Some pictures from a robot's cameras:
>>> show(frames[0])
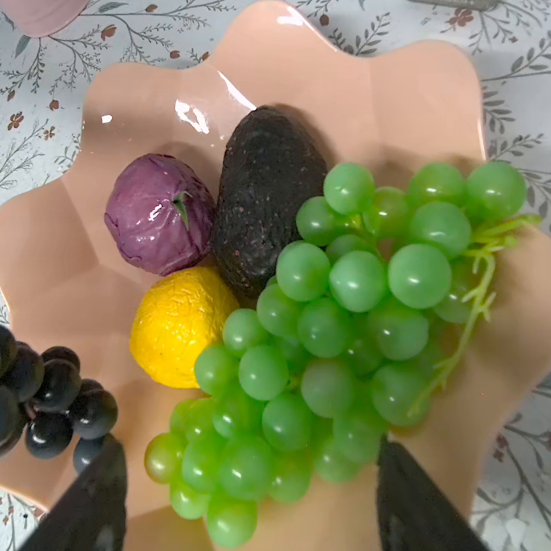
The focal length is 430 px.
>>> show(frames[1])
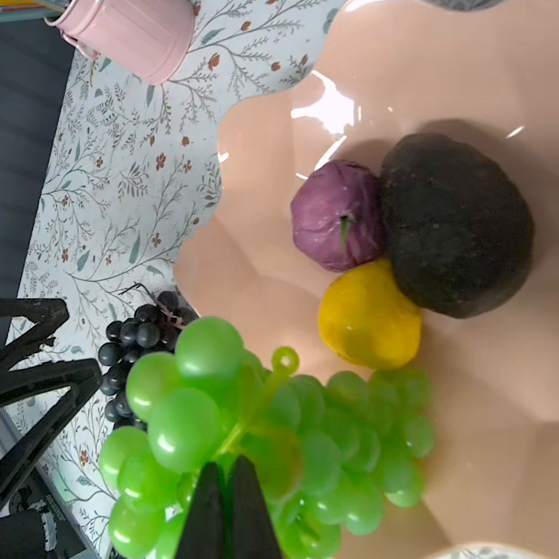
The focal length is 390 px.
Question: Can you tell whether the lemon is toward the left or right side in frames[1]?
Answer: right

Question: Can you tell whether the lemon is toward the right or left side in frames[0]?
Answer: left

